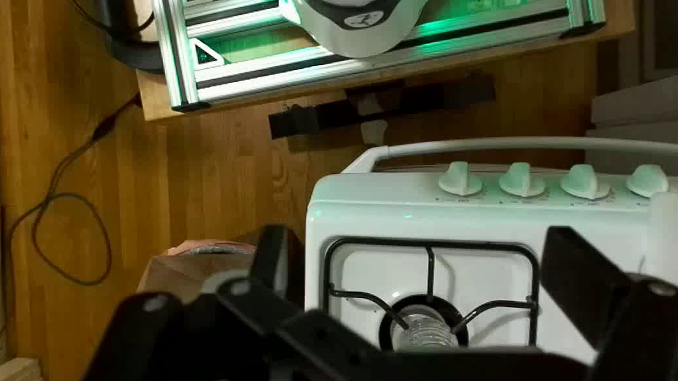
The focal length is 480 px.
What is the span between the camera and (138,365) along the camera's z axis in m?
0.087

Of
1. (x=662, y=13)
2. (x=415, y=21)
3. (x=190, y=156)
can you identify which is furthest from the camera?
(x=190, y=156)

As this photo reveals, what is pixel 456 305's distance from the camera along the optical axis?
0.544 m

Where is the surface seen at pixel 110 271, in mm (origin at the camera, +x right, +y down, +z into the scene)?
(-798, 284, 1639)

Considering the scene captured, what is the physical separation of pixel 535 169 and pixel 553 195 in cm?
6.0

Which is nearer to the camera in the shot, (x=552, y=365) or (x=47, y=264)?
(x=552, y=365)

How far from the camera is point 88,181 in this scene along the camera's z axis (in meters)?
1.626

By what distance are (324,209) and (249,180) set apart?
40.89 inches

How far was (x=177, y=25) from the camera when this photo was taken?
1.885 ft

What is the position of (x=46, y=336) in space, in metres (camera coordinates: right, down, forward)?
(-1.060, 0.530, 1.689)

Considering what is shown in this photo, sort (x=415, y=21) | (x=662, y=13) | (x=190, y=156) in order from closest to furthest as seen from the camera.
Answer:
(x=415, y=21)
(x=662, y=13)
(x=190, y=156)

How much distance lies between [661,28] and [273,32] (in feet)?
3.528

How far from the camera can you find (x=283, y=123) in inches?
55.47

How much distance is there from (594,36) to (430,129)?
0.882m

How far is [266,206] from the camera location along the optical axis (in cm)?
154.5

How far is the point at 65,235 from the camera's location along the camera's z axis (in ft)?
5.425

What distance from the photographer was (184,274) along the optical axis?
34.51 inches

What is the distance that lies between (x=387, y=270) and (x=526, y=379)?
1.525 ft

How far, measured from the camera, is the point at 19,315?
1.700m

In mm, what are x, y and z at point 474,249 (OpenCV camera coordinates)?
(151, 66, 536)

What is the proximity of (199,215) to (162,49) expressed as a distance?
1066 millimetres

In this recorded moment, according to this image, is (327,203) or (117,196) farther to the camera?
(117,196)
